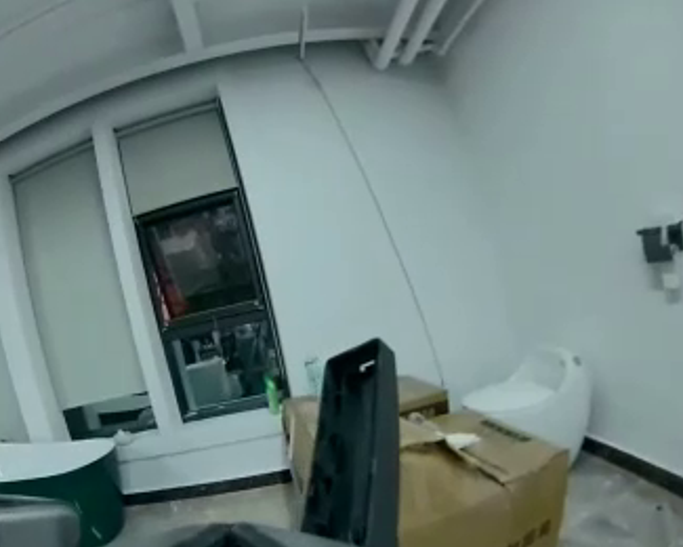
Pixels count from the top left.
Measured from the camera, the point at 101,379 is 1.52 m away.
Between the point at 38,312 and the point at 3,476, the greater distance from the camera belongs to the point at 38,312.
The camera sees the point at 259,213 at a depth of 1.83 m.
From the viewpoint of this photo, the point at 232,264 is 1.99 m away.
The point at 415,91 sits 2.22 m from the camera.
